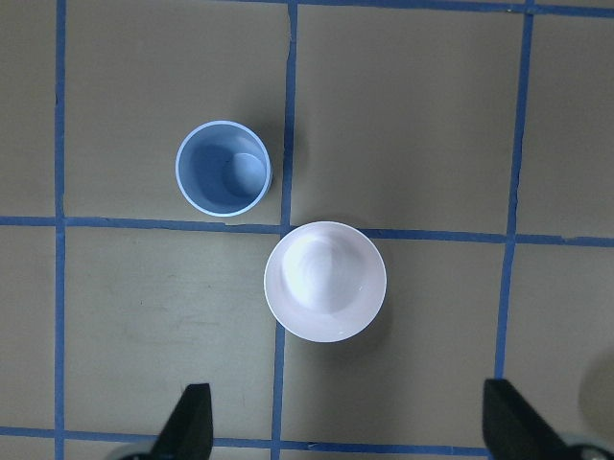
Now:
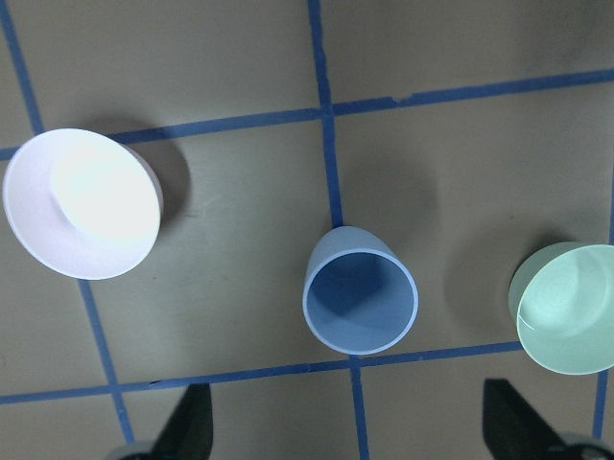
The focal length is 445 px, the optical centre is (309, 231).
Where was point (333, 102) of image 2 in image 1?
[517, 232]
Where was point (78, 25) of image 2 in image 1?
[339, 145]
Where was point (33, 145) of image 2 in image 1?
[300, 228]
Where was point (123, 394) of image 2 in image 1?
[281, 450]
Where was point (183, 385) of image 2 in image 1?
[337, 450]
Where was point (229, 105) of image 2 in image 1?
[437, 222]
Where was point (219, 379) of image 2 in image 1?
[369, 448]
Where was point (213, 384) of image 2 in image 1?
[361, 453]
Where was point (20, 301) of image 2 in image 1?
[220, 350]
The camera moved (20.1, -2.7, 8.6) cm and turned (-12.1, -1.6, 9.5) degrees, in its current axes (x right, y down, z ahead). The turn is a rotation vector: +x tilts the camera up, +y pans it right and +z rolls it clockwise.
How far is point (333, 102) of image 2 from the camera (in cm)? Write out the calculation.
Match in image 1: (517, 232)
Lens distortion: small
Corrected for the turn = (517, 232) rotated by (12.1, 1.6, -9.5) degrees = (528, 99)
Parallax in x = 528 − 333 = 195 px
Pixels from centre = 528 − 309 = 219 px
Depth = (focal length × move right − pixels from centre × move ahead) / parallax = (445 × 20.1 − 219 × 8.6) / 195 = (8944.5 − 1883.4) / 195 = 7061.1 / 195 = 36.2 cm
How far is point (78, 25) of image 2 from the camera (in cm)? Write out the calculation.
Match in image 1: (339, 145)
Lens distortion: small
Corrected for the turn = (339, 145) rotated by (12.1, 1.6, -9.5) degrees = (330, 37)
Parallax in x = 330 − 78 = 252 px
Pixels from centre = 330 − 309 = 21 px
Depth = (focal length × move right − pixels from centre × move ahead) / parallax = (445 × 20.1 − 21 × 8.6) / 252 = (8944.5 − 180.6) / 252 = 8763.9 / 252 = 34.8 cm
